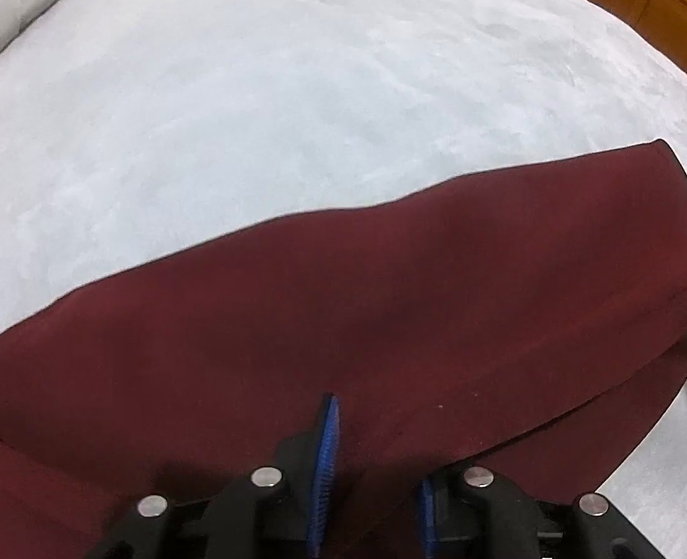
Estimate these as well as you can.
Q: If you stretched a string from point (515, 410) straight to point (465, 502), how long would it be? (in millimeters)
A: 72 millimetres.
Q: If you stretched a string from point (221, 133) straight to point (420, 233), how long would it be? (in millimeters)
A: 157 millimetres.
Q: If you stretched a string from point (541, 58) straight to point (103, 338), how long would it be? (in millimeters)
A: 421 millimetres.
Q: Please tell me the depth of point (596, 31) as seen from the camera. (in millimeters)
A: 361 millimetres.
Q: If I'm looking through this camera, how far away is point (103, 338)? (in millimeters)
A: 154 millimetres.
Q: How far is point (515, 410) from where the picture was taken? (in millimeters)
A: 132 millimetres.
